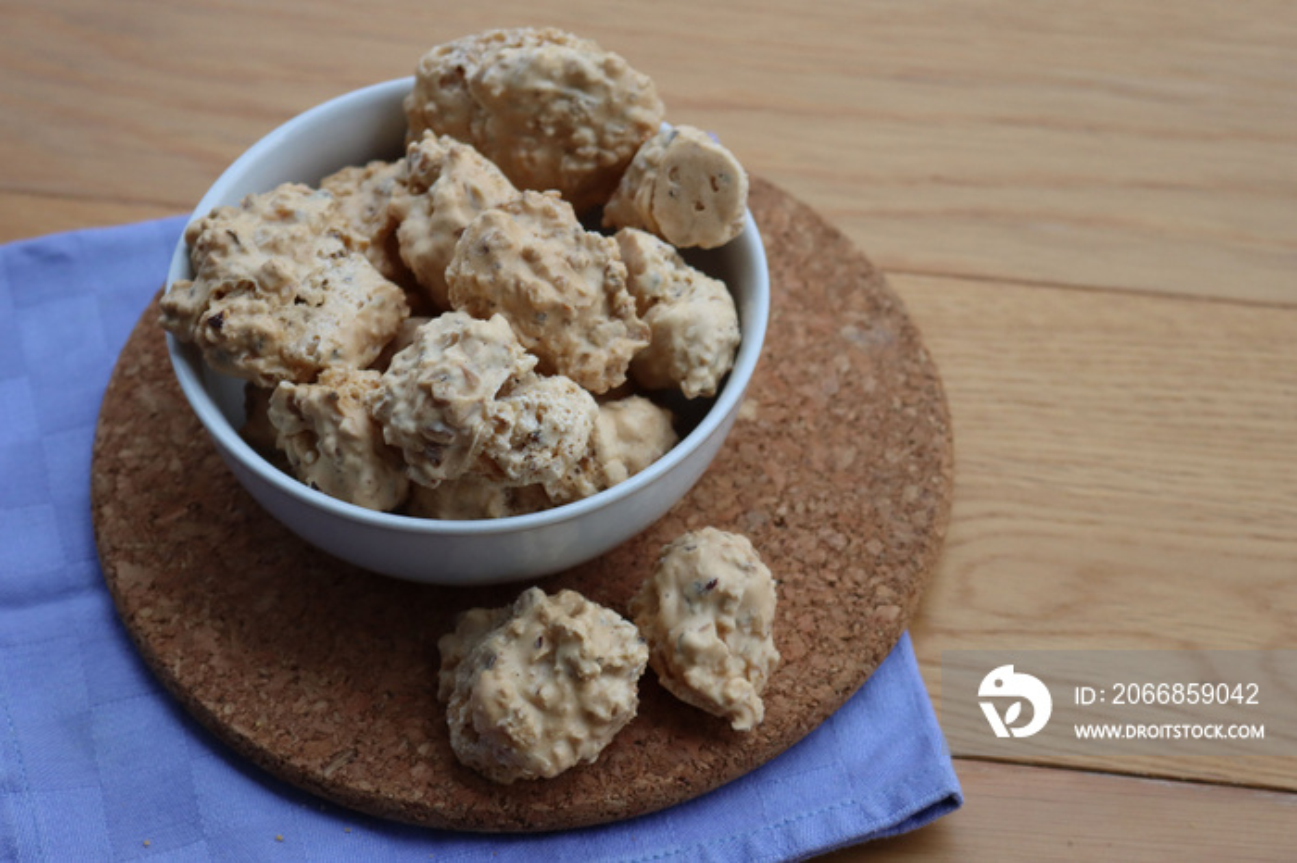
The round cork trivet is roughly 18.3 centimeters across.
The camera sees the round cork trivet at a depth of 45.8 centimeters.
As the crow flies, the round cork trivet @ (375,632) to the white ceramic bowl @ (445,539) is 4.6 centimeters.
